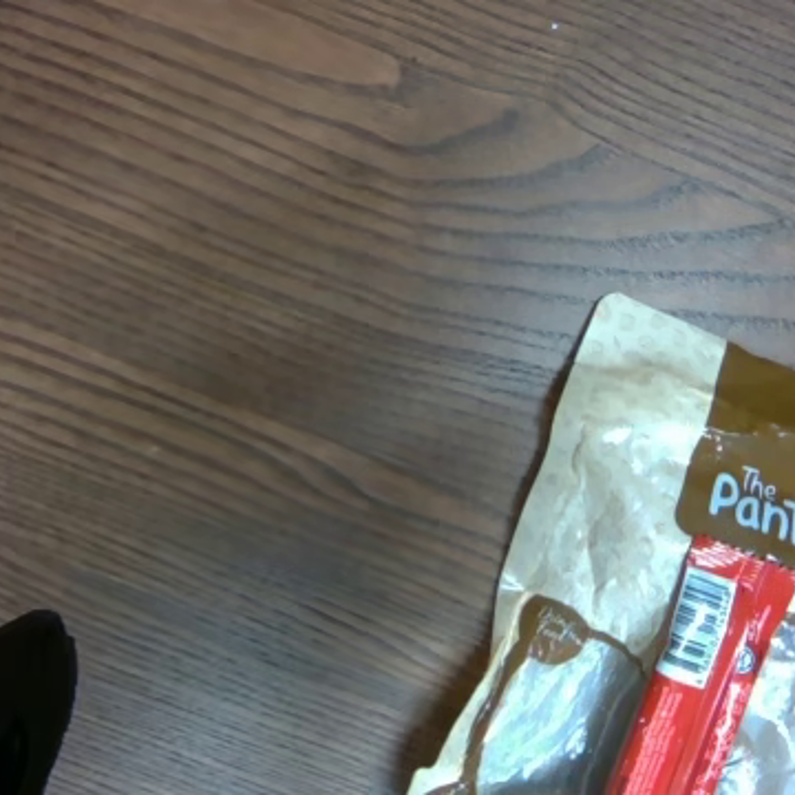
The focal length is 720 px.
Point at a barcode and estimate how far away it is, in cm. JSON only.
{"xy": [707, 592], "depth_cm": 21.0}
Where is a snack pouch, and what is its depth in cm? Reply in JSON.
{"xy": [716, 444], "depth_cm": 21.9}
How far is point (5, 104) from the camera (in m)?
0.227
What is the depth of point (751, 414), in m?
0.224
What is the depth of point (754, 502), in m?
0.216
